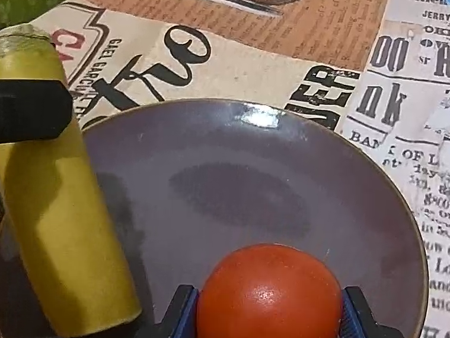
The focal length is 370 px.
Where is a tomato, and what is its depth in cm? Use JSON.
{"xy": [268, 303], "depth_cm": 9.9}
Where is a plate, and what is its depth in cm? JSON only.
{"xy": [199, 180], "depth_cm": 18.9}
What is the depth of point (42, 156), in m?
0.10
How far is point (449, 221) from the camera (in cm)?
18.2
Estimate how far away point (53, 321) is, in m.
0.11
